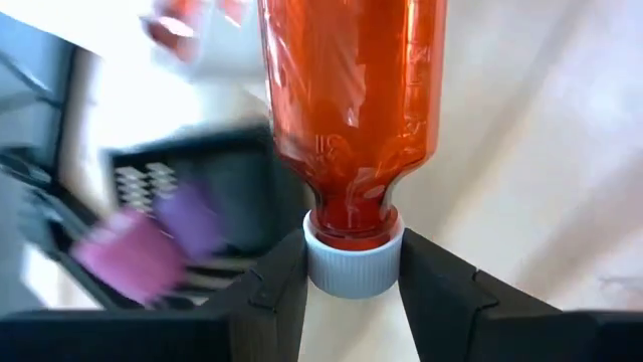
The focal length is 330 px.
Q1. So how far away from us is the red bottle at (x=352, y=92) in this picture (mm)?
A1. 73 mm

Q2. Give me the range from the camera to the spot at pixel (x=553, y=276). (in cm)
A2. 18.4 cm

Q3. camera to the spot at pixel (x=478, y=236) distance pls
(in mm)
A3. 196 mm

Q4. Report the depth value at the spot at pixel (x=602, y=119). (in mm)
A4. 162 mm

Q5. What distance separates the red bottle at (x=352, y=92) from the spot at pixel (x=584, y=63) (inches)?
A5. 6.2 in

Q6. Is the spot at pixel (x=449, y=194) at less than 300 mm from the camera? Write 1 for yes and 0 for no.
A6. 1

